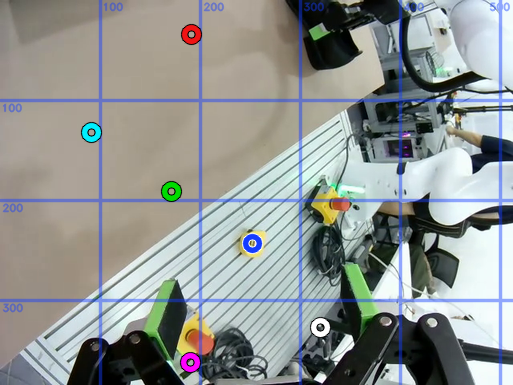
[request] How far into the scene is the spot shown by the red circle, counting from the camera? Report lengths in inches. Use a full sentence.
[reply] The camera's distance to the spot shown by the red circle comes out to 14.2 inches.
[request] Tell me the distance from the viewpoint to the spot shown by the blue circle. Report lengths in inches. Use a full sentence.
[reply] Seen from the camera, the spot shown by the blue circle lies at a depth of 25.0 inches.
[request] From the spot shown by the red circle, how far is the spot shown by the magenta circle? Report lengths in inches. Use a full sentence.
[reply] As the crow flies, the spot shown by the red circle to the spot shown by the magenta circle is 23.3 inches.
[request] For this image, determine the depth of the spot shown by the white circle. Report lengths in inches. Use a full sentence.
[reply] The spot shown by the white circle sits 27.0 inches from the camera.
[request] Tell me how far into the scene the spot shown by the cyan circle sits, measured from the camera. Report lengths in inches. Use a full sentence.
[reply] From the viewpoint of this photo, the spot shown by the cyan circle is 11.3 inches away.
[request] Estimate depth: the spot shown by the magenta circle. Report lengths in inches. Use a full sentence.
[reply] The camera is separated from the spot shown by the magenta circle by 20.6 inches.
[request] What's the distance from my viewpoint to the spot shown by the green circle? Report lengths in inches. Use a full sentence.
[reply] From the lens, the spot shown by the green circle is about 14.4 inches away.
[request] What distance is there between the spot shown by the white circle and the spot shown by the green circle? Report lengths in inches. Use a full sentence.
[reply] The direct distance between the spot shown by the white circle and the spot shown by the green circle works out to 21.4 inches.
